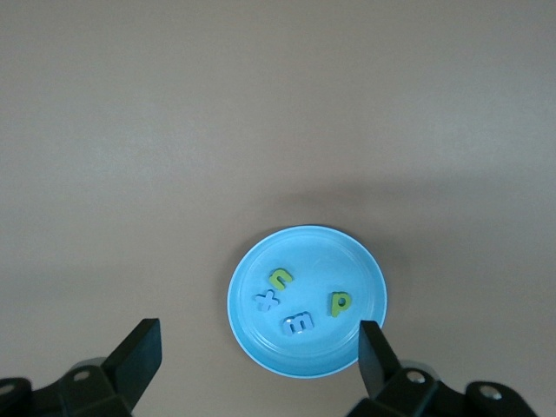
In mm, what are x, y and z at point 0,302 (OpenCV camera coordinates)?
(-362, 117, 431)

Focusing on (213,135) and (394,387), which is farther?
(213,135)

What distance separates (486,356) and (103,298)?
52.6cm

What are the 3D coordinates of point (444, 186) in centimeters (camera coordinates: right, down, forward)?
(21.2, -3.4, 43.4)

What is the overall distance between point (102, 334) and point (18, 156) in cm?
24.7

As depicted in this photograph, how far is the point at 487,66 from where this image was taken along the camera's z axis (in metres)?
0.419

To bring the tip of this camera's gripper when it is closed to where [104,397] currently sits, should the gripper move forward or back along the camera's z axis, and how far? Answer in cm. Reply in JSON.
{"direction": "back", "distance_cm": 7.3}

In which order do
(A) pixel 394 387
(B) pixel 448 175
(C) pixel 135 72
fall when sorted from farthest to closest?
(B) pixel 448 175 > (C) pixel 135 72 > (A) pixel 394 387

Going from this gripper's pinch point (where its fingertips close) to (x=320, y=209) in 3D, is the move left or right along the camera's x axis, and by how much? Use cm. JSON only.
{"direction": "right", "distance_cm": 6.1}

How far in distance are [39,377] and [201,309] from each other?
23.7 cm

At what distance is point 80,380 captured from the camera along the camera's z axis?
0.333ft

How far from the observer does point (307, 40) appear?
407 millimetres

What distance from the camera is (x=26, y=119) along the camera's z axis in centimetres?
40.5

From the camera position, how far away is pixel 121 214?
0.423 metres

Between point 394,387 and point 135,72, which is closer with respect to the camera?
point 394,387

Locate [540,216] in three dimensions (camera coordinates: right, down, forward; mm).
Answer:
(346, 6, 445)

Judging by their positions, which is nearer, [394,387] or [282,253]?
[394,387]

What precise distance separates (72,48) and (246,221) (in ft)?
0.958

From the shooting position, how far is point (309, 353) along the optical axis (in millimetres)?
445

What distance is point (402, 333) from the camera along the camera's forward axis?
0.457 meters

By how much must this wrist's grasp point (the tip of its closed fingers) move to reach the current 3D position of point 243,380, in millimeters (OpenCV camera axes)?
(-40, 167, 293)

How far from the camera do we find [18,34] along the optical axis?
0.393m

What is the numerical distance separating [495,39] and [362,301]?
369 millimetres

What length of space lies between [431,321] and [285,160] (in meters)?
0.294

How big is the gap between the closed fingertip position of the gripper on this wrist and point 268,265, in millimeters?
269

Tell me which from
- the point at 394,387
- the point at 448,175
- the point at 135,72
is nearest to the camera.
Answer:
the point at 394,387

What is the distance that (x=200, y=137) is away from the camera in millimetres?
416
